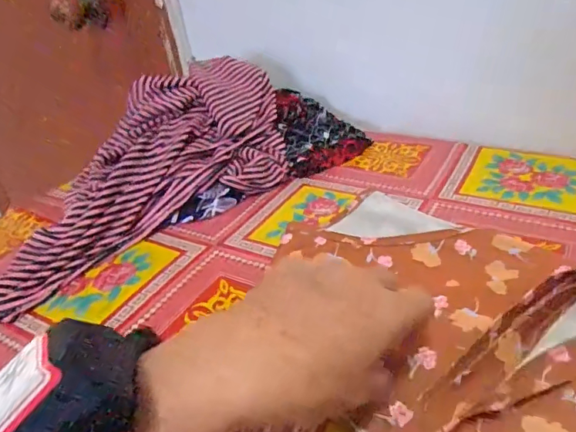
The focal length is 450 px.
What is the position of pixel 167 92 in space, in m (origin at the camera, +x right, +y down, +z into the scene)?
(-0.135, -0.139, 0.521)

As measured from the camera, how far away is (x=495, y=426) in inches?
9.27

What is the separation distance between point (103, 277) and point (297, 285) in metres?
0.260

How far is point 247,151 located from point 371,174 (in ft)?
0.458

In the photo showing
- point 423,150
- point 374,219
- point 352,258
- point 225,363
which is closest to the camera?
point 225,363

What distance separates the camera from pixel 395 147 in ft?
1.796

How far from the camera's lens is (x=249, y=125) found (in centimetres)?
52.4

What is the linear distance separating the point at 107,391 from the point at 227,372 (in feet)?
0.151

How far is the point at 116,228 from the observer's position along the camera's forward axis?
0.448 metres

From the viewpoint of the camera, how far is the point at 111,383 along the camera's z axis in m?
0.183

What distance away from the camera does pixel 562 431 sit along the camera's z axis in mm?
225

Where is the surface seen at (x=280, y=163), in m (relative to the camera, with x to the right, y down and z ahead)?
(-0.008, -0.059, 0.506)

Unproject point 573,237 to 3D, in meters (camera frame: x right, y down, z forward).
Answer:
(0.244, 0.018, 0.368)

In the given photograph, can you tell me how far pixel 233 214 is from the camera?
1.546 ft

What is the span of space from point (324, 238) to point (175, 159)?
0.190 metres

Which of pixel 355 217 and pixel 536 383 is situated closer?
pixel 536 383

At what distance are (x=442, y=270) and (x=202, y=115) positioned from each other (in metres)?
0.314

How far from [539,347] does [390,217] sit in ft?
0.582

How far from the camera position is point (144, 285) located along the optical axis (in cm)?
40.1

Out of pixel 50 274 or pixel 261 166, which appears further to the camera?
pixel 261 166

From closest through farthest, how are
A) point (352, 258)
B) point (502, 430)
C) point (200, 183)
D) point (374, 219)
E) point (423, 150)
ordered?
point (502, 430)
point (352, 258)
point (374, 219)
point (200, 183)
point (423, 150)

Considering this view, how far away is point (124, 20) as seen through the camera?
0.642 meters

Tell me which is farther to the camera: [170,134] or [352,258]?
[170,134]
